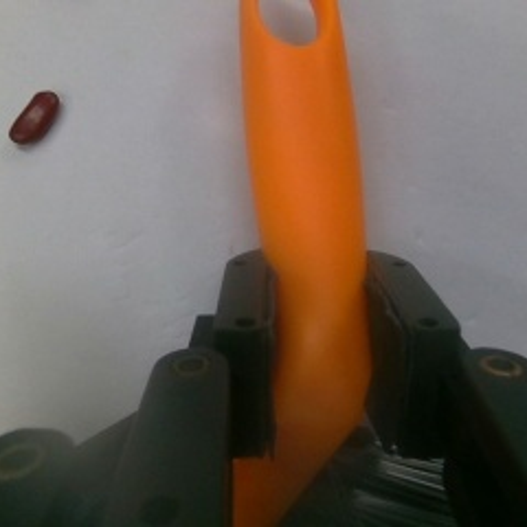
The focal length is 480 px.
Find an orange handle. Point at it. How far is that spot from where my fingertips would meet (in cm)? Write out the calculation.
Where the fingertips would meet: at (309, 290), depth: about 11.2 cm
Orange handle: at (297, 77), depth: about 9.3 cm
Ahead = object depth - fingertip depth = 9.3 - 11.2 = -1.9 cm
Right of the fingertips: about -0.4 cm
Down from the fingertips: about -4.2 cm
Distance = sqrt(ahead^2 + right^2 + down^2) = sqrt((-1.9)^2 + (-0.4)^2 + (-4.2)^2) = 4.6 cm
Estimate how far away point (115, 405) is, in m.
0.108
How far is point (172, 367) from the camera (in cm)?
6.9
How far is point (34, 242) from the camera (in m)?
0.118
